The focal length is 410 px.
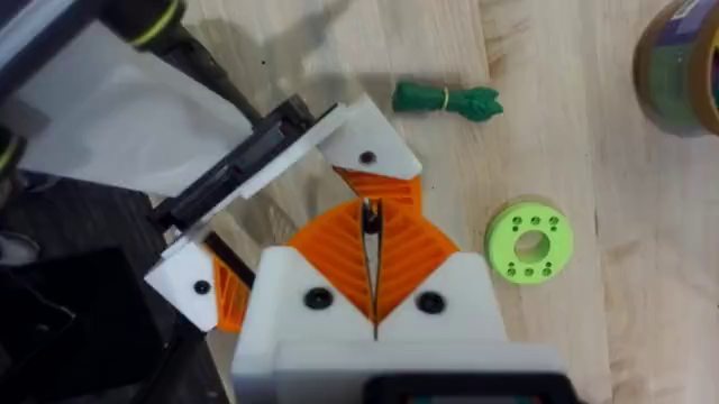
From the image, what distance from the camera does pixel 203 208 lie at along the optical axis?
22.8 centimetres

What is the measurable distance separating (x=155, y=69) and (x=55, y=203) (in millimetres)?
1431

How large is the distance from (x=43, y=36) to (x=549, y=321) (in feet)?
1.668

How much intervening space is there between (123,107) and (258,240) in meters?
0.298

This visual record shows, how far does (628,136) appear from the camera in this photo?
0.422 metres

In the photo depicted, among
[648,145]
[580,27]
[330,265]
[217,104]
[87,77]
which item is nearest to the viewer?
[87,77]

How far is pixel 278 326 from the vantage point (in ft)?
0.421

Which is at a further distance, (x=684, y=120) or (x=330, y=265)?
(x=684, y=120)

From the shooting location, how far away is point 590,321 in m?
0.475

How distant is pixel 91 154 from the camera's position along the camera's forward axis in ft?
0.502

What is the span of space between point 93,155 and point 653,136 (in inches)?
19.06

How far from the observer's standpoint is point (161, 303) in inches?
54.30

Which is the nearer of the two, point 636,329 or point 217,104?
point 217,104

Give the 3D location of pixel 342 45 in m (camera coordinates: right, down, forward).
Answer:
(-0.021, -0.142, 0.385)

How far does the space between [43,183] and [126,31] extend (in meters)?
1.418

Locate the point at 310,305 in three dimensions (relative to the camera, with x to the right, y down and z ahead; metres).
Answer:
(-0.018, 0.037, 0.137)

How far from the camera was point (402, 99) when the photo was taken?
379 mm

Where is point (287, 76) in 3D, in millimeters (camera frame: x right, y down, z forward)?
(-74, -114, 390)

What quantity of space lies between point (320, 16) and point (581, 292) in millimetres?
407

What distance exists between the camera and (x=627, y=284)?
0.466 meters

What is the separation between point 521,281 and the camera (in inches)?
17.13

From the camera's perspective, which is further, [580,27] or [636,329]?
[636,329]

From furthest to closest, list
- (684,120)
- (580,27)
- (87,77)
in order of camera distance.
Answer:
(580,27)
(684,120)
(87,77)
